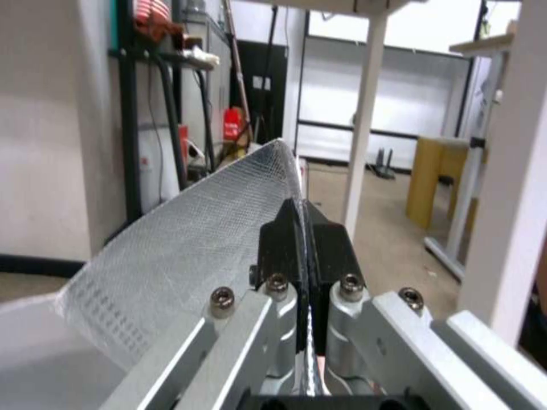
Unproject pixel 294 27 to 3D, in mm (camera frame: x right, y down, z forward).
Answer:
(203, -1320, 2670)

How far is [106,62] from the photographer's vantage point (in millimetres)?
935

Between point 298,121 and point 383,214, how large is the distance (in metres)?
1.191

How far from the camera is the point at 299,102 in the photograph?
262.7 centimetres

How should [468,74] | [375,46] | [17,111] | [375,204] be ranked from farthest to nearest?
[468,74], [375,204], [17,111], [375,46]

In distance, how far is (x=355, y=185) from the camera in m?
0.764

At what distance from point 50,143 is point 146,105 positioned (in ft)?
1.306

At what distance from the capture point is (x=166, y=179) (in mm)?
1120

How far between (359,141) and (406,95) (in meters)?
2.595

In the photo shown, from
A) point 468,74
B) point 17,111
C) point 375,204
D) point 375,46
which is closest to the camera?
point 375,46

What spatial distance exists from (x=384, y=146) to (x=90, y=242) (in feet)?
9.303

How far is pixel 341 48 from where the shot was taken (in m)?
2.794

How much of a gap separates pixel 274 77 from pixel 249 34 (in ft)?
1.269

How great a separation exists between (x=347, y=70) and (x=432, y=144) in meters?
1.405

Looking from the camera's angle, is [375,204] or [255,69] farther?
[255,69]

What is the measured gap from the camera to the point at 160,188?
1115mm

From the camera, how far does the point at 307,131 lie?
2994 millimetres

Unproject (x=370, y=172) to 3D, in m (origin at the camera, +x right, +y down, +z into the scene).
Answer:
(1.036, -0.283, 2.962)

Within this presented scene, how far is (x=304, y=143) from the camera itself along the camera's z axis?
302.6 centimetres

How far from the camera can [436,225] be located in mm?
1819

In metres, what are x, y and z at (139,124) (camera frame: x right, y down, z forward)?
(-0.545, -0.255, 1.116)

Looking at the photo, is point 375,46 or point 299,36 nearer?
point 375,46

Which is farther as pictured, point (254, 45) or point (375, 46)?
point (254, 45)
